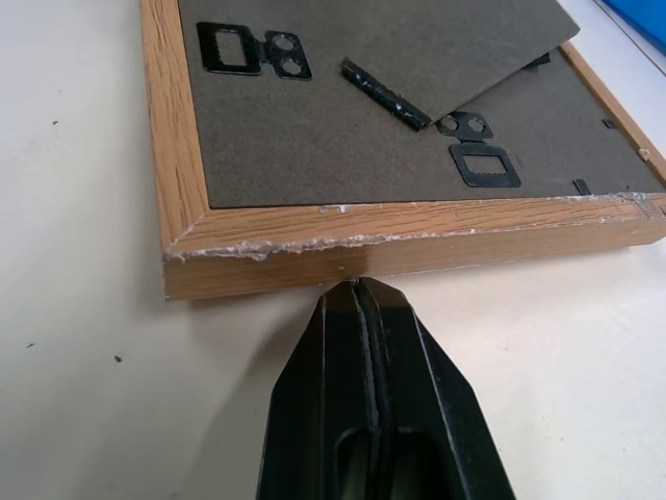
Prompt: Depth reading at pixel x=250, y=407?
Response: 9.0 centimetres

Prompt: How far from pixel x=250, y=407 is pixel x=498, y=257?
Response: 8.1 centimetres

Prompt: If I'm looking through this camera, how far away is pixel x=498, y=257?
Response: 12.1 centimetres

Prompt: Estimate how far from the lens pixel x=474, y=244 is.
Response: 10.5 centimetres

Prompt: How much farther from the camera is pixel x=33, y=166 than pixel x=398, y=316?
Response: 3.2 centimetres

